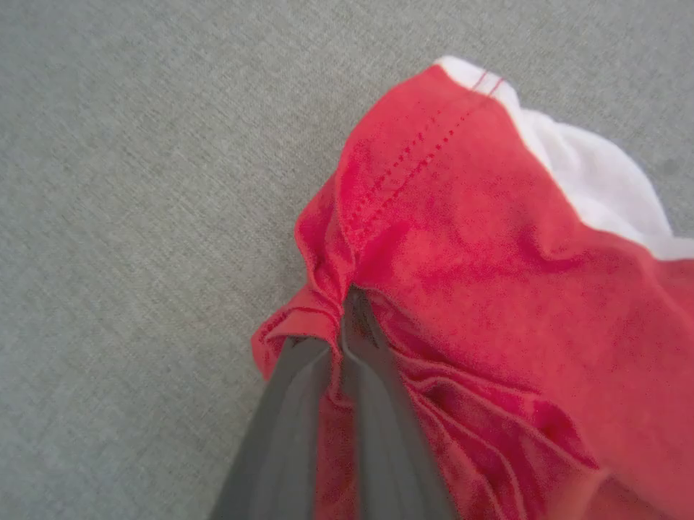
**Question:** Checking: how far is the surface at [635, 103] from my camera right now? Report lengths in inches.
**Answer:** ~5.9 inches.

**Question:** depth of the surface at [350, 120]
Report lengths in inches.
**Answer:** ~5.1 inches.

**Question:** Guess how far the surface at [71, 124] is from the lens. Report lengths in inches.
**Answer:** ~4.6 inches.

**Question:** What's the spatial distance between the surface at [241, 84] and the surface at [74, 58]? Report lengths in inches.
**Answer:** ~2.5 inches.

